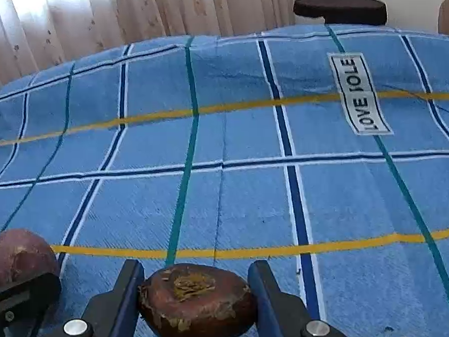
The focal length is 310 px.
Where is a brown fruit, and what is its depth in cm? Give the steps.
Position in the image: (198, 305)
Edge pixels: (142, 318), (252, 292)
Size in pixels = √((252 − 142)² + (318 − 292)²) = 113 px
Physical size ≈ 3.8 cm
Depth = focal length × physical size ÷ size in pixels = 310 × 3.8 ÷ 113 = 10.4 cm
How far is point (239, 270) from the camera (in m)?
0.16
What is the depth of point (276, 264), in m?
0.16
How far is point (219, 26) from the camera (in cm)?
159.1
